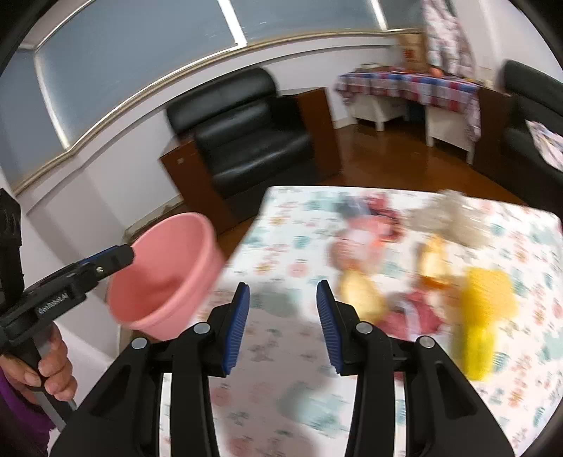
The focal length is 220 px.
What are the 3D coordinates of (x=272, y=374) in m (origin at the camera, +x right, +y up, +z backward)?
(-0.010, -0.134, -0.172)

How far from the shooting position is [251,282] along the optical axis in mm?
259

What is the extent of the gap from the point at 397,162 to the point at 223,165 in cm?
105.9

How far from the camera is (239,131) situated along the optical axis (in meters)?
1.30

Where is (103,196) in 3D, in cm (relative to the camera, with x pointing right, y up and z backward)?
(-151.0, 29.7, -135.6)

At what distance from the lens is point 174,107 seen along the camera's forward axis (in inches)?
45.99

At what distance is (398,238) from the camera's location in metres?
0.24

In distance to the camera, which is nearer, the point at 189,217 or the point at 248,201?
the point at 189,217

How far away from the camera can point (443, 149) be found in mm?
1166

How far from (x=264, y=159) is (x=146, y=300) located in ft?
2.78

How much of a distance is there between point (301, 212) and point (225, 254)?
83.5 centimetres

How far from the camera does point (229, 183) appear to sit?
100.7 cm

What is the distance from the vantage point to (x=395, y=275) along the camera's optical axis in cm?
20.6

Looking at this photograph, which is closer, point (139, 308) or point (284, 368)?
point (284, 368)

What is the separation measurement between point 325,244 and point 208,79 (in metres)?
1.59

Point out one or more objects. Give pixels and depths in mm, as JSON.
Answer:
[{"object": "patterned tablecloth", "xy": [281, 246], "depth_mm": 288}]

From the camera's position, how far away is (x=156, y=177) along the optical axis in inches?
59.92

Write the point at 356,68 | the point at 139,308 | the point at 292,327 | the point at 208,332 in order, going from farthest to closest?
the point at 356,68, the point at 139,308, the point at 292,327, the point at 208,332
